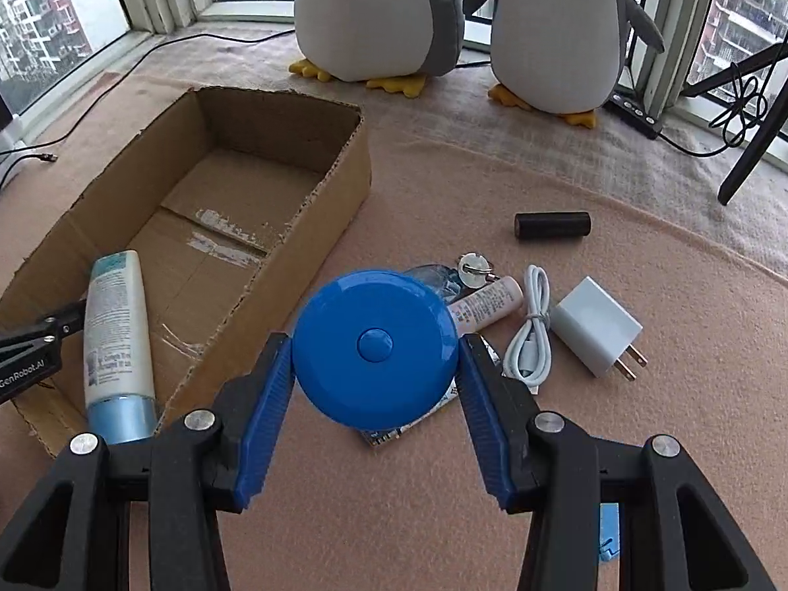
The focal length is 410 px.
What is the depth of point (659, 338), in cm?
20.2
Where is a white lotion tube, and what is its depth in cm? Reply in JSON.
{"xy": [117, 334], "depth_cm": 19.6}
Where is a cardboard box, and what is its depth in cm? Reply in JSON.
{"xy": [335, 202], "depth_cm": 23.2}
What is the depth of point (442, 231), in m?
0.267
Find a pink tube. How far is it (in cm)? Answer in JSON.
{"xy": [486, 304], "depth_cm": 21.1}
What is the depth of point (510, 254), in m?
0.251
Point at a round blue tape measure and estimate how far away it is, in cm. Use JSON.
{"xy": [371, 307], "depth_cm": 11.5}
